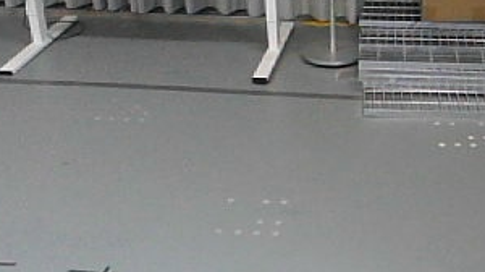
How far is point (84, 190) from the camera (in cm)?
262.7
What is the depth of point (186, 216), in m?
2.332
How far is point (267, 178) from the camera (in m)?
2.527
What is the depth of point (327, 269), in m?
2.130
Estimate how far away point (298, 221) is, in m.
2.329
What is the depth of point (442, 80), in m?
3.084
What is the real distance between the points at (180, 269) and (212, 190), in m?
0.364
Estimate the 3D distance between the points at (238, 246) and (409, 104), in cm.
107.8
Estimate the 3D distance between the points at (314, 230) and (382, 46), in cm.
110.8
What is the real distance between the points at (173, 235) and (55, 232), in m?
0.369
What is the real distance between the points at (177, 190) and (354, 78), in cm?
106.3
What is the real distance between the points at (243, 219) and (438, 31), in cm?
123.0
